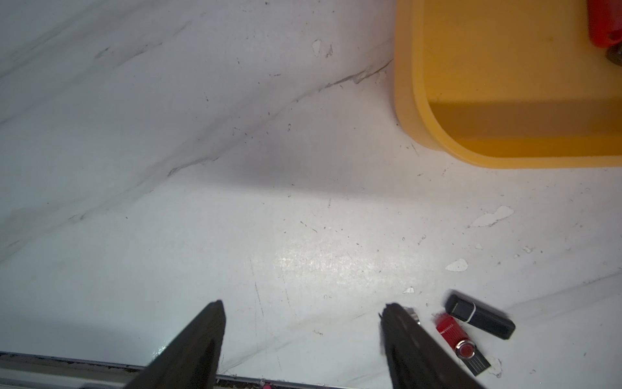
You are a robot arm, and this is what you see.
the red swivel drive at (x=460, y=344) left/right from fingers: 5 inches to the right.
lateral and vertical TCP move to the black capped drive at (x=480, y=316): 6 inches to the right, then 3 inches down.
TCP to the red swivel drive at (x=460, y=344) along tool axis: 2 inches.
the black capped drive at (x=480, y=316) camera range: 7 inches.
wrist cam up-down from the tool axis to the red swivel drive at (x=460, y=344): 4 inches down.
